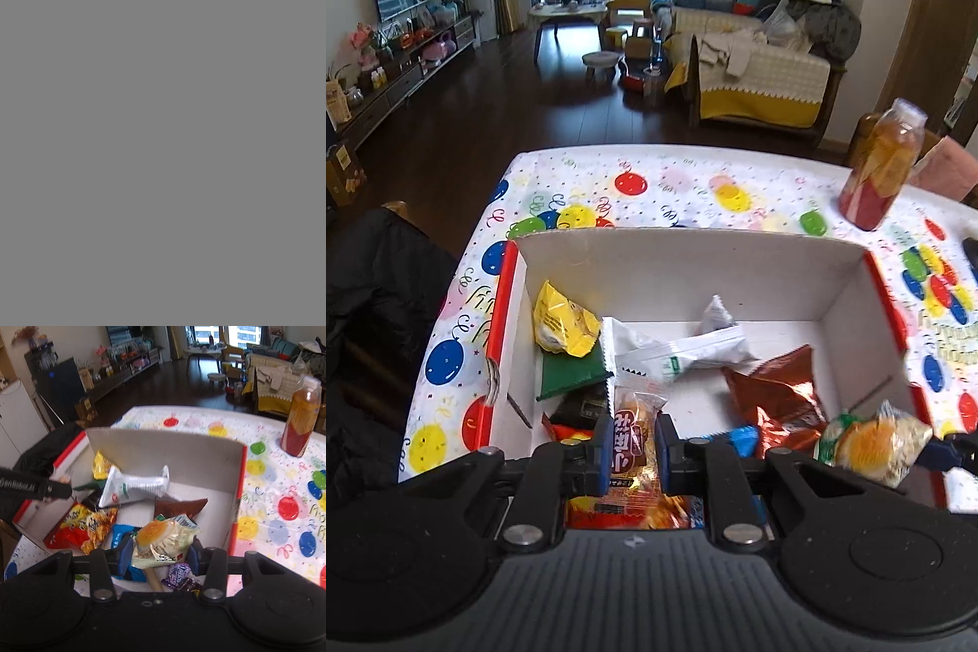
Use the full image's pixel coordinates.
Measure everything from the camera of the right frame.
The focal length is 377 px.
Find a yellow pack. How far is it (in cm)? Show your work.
Pixel: (562, 327)
Opposite edges: (543, 349), (576, 303)
Size in the image = √((576 − 543)² + (349 − 303)²) = 57 px
Physical size ≈ 4.3 cm
Distance from the camera = focal length × physical size / size in the image = 377 × 4.3 / 57 = 28.4 cm
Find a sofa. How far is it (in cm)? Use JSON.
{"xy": [763, 75], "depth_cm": 144.3}
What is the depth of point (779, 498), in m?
0.077
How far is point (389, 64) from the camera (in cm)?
173.8
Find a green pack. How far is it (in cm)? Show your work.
Pixel: (573, 372)
Opposite edges: (540, 375), (603, 357)
Size in the image = √((603 − 540)² + (375 − 357)²) = 66 px
Physical size ≈ 4.7 cm
Distance from the camera = focal length × physical size / size in the image = 377 × 4.7 / 66 = 26.8 cm
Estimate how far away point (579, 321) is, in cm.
28.4
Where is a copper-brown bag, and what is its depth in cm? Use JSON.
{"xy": [778, 396], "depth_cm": 25.9}
